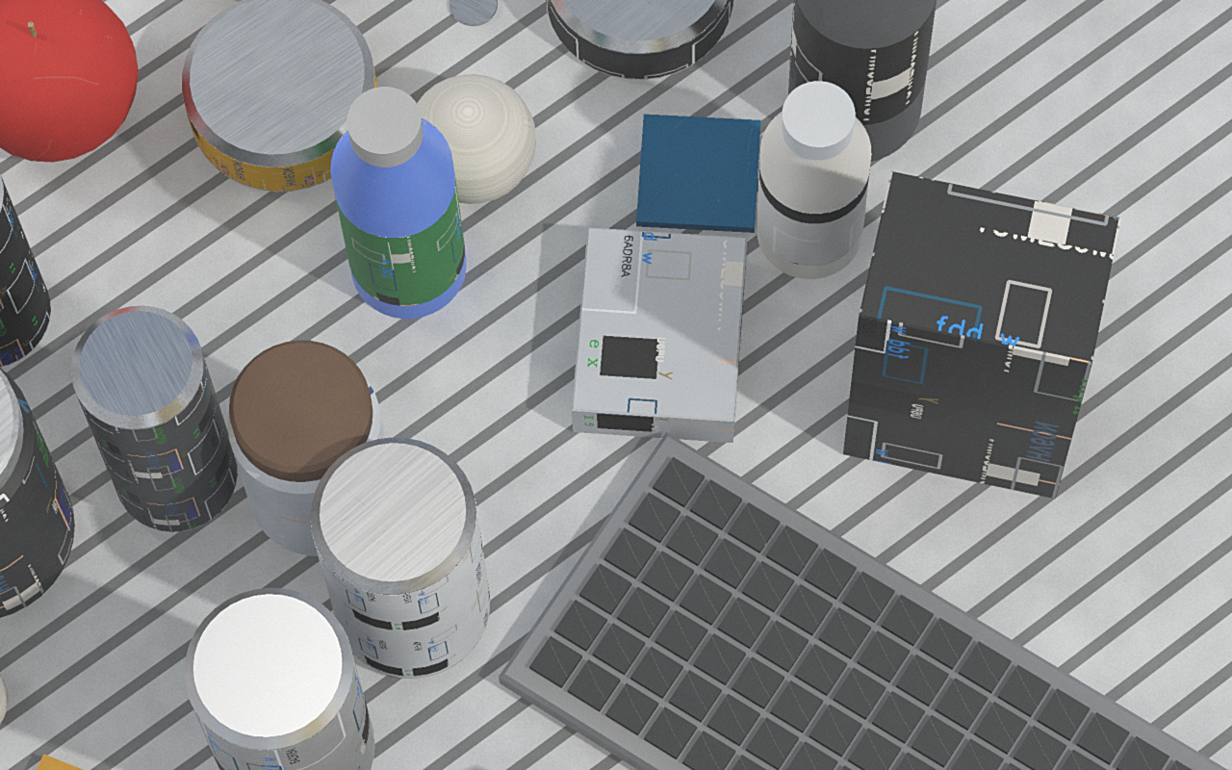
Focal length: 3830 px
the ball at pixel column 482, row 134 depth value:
1.65 metres
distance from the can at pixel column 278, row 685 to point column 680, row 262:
0.29 metres
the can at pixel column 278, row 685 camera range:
1.49 metres
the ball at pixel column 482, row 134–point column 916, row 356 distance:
0.24 metres
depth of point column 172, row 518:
1.62 metres
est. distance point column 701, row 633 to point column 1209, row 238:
0.29 metres
